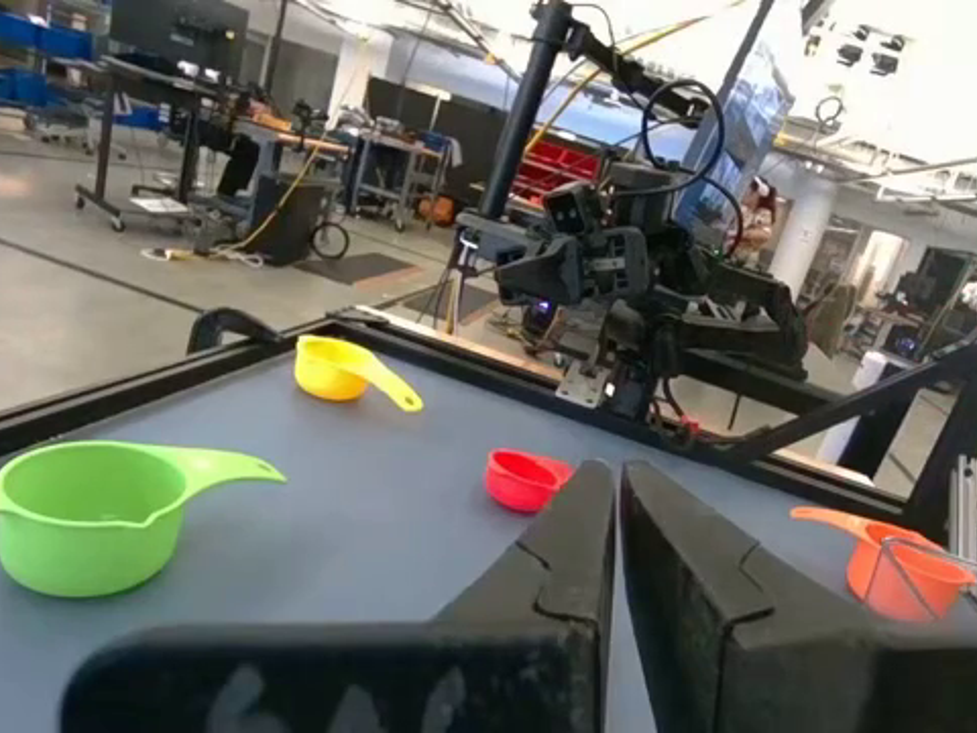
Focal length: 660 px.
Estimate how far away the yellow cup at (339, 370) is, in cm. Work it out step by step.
Actual size: about 9.9 cm
Edge pixels: (296, 364), (401, 380)
Apparent size = sqrt((401 - 296)^2 + (380 - 364)^2) = 106 px
Depth = focal length * actual size / apparent size = 660 * 9.9 / 106 = 61.6 cm
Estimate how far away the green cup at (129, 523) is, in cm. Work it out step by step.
Actual size: about 7.6 cm
Edge pixels: (129, 444), (129, 587)
Apparent size = 587 - 444 = 143 px
Depth = focal length * actual size / apparent size = 660 * 7.6 / 143 = 35.1 cm
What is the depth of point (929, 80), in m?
4.037
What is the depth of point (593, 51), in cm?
115.1
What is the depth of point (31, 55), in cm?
452.6
